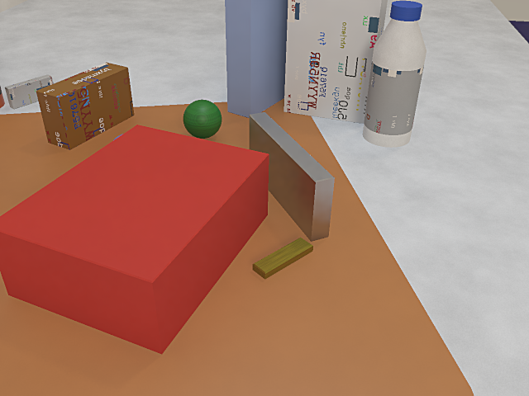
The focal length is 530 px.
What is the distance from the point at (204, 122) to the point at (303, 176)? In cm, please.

18.3

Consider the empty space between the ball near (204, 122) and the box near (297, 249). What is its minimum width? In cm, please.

19.5

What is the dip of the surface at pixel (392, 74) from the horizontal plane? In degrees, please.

90

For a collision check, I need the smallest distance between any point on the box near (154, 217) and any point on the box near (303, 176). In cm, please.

1.7

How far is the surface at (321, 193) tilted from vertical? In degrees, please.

0

